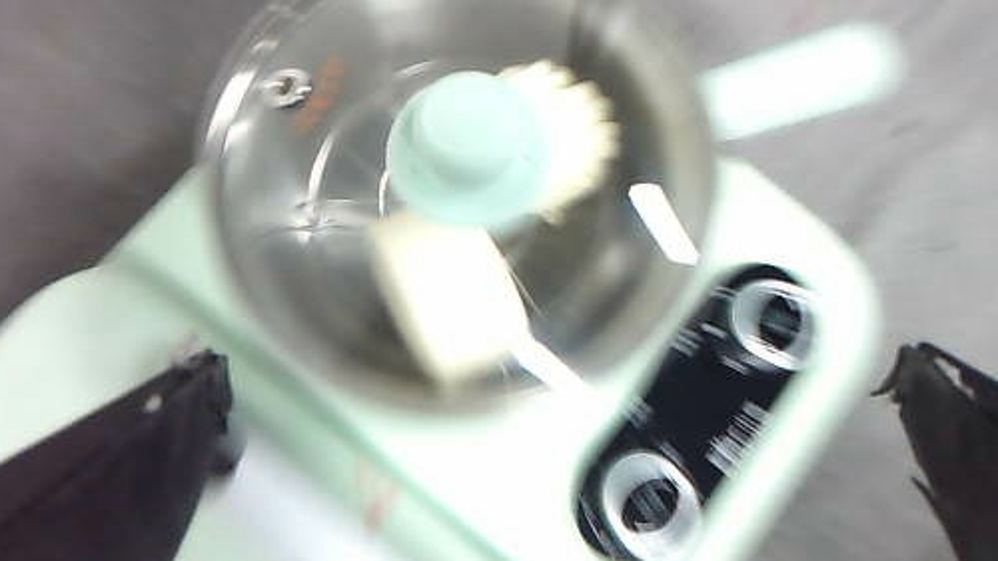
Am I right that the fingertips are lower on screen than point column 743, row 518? No.
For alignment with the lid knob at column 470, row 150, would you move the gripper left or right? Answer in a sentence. For alignment with the lid knob at column 470, row 150, the direction of travel is left.
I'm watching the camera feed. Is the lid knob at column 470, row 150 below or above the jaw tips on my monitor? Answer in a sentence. In the shot, the lid knob at column 470, row 150 is above the jaw tips.
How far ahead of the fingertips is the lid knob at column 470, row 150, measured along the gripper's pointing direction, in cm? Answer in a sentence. Projected onto the approach axis, the distance from the fingertips to the lid knob at column 470, row 150 comes to 11.5 cm.
